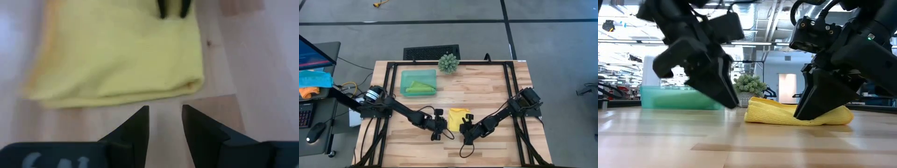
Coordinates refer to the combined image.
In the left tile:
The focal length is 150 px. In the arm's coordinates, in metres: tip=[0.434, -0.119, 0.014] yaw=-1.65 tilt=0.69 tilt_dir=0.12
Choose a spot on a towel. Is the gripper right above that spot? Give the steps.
Towel: pixel (121, 55)
Spot straight below the gripper: (166, 114)
Error right in the image ≈ -0.037 m
Error up in the image ≈ 0.052 m
Image right, in the arm's axes = (cos(yaw), sin(yaw)) = (cos(-1.65), sin(-1.65)) = (-0.079, -0.997)
Image up, in the arm's axes = (-sin(yaw), cos(yaw)) = (0.997, -0.079)
Move = error right * image right + error up * image up = -0.037 * (-0.079, -0.997) + 0.052 * (0.997, -0.079) = (0.055, 0.033) m
Goal = tip + move = (0.434, -0.119) + (0.055, 0.033) = (0.489, -0.086) m
Length of the move = sqrt(0.055^2 + 0.033^2) = 0.064 m
Lined up (within 0.02 m)? 0.064 >= 0.02, so no
